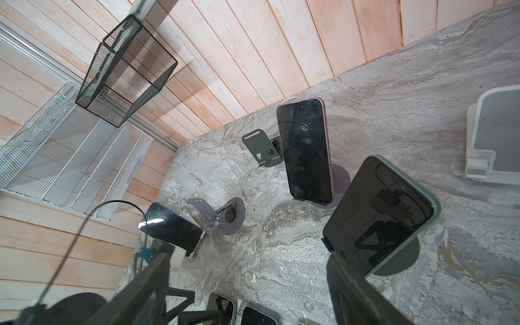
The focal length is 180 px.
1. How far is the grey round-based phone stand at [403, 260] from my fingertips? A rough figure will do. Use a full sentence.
Distance from the claw tips to the grey round-based phone stand at [403, 260] is estimated at 24 centimeters.
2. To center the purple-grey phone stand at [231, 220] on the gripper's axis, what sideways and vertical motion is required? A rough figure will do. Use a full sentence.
It's 3 centimeters left and 23 centimeters down in the gripper's frame.
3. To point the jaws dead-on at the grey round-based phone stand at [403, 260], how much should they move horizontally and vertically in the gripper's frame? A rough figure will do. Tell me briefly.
You'd move 20 centimeters right and 12 centimeters down.
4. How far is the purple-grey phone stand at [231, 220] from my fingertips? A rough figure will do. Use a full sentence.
Distance from the claw tips to the purple-grey phone stand at [231, 220] is estimated at 35 centimeters.
